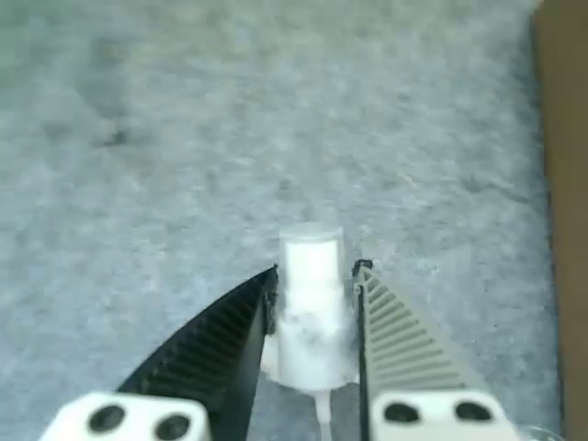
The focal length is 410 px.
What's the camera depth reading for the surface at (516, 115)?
It's about 13.2 centimeters away.
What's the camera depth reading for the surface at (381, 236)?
It's about 14.6 centimeters away.
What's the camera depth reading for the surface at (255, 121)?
It's about 14.2 centimeters away.
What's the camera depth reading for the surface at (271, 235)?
It's about 15.0 centimeters away.
